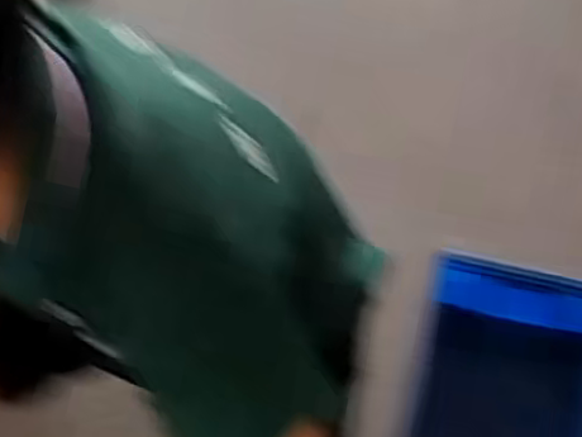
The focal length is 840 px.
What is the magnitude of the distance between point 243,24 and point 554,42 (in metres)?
0.719

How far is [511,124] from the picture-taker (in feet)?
6.373

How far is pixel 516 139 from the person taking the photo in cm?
193.5

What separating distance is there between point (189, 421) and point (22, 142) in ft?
0.910

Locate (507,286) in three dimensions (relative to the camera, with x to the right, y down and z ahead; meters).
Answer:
(0.345, 0.108, 1.310)

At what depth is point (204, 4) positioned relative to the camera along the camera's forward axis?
6.192ft

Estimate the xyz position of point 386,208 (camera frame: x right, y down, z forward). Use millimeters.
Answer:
(229, -24, 1983)

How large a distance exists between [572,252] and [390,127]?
20.30 inches

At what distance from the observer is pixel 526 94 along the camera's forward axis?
1945 mm

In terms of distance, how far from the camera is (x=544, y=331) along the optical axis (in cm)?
132.3

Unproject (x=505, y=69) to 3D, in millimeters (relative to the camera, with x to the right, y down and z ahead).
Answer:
(502, -348, 1940)

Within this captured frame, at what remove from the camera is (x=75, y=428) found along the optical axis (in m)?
1.332

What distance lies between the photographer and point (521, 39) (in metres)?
1.936

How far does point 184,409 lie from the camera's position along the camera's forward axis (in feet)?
2.341

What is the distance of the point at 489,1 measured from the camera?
76.31 inches
